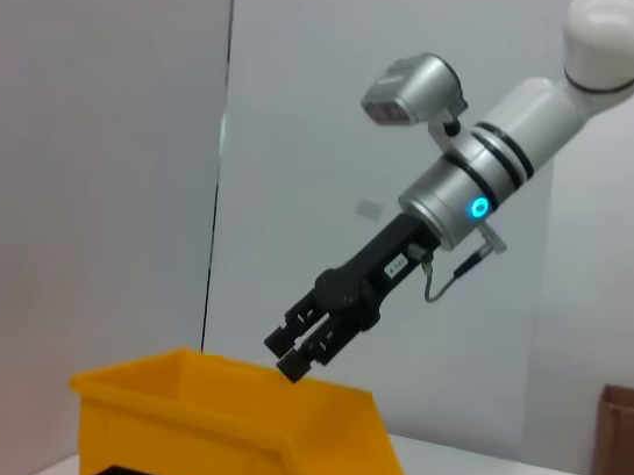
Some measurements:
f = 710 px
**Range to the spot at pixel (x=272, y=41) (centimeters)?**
87.7 centimeters

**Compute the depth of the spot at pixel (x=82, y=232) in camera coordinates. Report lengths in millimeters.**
647 millimeters

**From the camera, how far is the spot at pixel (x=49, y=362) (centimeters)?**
62.2 centimeters

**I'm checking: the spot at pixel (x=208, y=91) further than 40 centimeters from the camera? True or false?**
True

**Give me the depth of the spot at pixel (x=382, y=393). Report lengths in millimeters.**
862 millimeters

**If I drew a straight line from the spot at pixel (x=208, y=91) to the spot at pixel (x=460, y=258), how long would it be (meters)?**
0.358 meters

